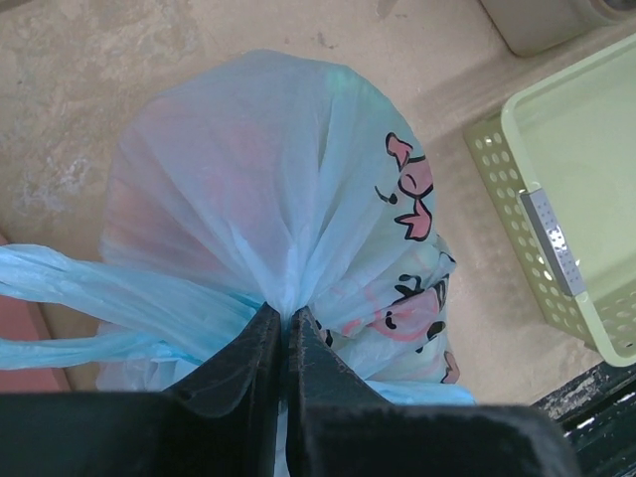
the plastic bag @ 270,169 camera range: 6.8in
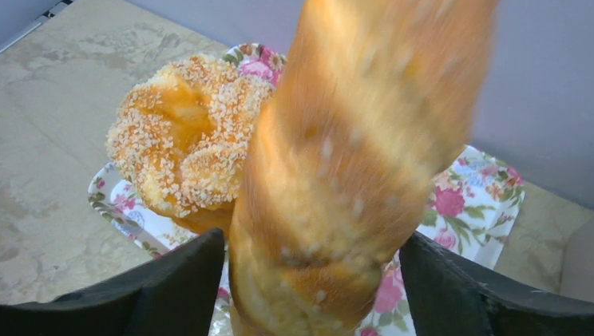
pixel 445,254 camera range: 4.2in
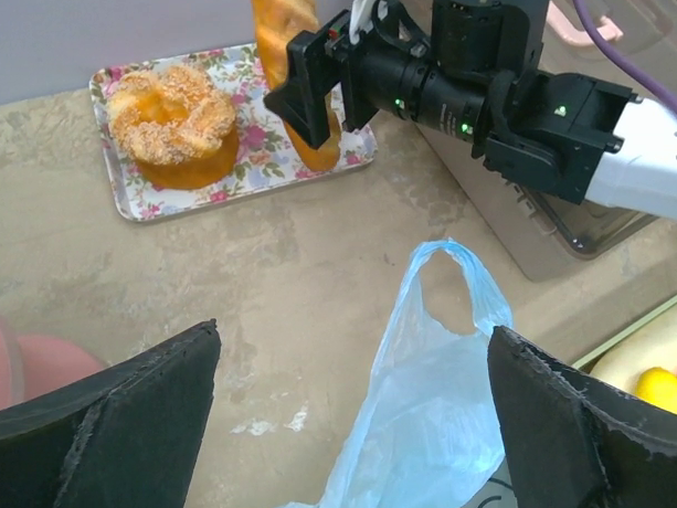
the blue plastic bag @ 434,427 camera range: 11.8in
